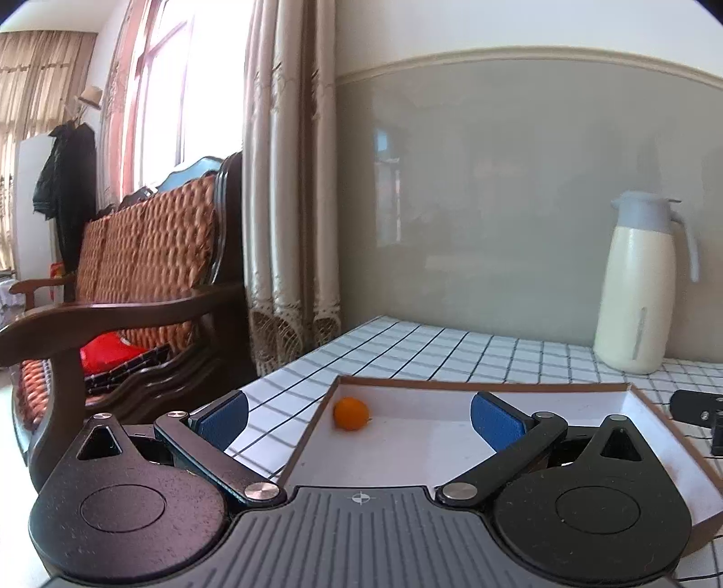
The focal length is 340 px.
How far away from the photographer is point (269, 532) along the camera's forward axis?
0.05m

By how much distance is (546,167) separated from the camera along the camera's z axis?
1.612 feet

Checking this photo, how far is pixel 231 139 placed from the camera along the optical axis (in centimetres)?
98.9

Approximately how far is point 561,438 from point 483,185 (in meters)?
0.57

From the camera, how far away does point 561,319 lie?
53.3cm

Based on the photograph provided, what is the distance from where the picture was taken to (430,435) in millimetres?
302

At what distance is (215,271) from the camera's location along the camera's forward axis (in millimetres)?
731

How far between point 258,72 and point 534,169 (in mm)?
595

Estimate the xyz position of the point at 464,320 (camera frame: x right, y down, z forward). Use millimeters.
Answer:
(197, 16, 632)

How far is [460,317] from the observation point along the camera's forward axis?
63.4 centimetres

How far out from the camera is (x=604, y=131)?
0.41m

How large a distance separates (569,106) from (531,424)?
61.7 centimetres

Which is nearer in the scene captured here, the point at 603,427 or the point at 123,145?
the point at 603,427

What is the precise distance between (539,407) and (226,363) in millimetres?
665

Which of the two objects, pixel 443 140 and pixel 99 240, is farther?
pixel 99 240

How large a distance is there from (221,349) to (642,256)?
2.732 ft

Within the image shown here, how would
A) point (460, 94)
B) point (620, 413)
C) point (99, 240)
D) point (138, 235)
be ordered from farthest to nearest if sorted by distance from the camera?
point (99, 240) > point (138, 235) > point (460, 94) > point (620, 413)

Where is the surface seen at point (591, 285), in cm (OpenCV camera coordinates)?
(40.2, -4.6, 49.3)

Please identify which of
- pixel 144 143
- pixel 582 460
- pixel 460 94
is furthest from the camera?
pixel 144 143

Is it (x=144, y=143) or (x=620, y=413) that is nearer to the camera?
(x=620, y=413)

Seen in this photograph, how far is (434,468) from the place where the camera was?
0.845ft

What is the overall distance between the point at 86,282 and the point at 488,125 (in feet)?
6.10

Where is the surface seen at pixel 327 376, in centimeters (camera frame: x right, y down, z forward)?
(-4.5, 8.4, 43.7)
